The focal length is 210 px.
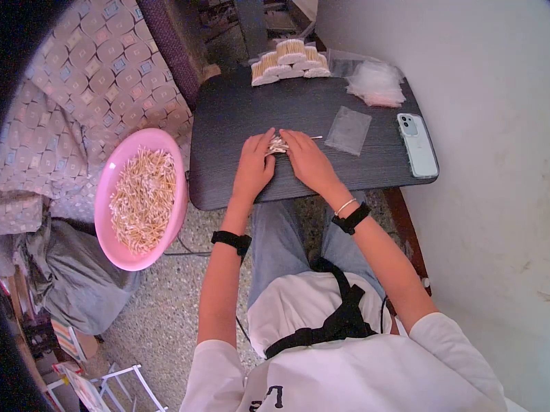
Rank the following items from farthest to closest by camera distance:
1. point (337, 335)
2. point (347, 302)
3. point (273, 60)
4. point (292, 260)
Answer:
point (292, 260)
point (273, 60)
point (347, 302)
point (337, 335)

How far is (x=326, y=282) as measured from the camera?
41.5 centimetres

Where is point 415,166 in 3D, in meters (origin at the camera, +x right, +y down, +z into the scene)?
(0.304, -0.093, 0.382)

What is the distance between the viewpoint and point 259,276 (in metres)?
0.513

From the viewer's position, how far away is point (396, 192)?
2.492 feet

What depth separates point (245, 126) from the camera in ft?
1.510

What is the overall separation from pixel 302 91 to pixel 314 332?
1.736 ft

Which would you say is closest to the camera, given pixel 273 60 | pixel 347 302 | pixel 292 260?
pixel 347 302

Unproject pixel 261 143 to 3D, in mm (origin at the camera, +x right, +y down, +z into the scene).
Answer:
(-29, -120, 392)

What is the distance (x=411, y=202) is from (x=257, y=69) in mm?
667

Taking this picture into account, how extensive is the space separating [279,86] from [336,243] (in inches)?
17.35

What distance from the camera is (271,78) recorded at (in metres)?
0.441

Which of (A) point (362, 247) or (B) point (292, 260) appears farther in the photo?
(B) point (292, 260)

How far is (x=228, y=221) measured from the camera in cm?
38.8

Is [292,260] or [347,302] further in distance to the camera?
[292,260]

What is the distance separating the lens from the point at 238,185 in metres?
0.393

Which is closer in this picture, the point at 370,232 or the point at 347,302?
the point at 370,232

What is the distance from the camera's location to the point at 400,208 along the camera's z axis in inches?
29.54

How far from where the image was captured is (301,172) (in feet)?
1.260

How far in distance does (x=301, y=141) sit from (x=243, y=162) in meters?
0.117

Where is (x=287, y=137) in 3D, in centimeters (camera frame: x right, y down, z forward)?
(2.2, -13.5, 40.1)

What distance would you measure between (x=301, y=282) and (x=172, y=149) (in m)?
0.414

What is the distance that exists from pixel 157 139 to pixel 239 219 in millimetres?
325
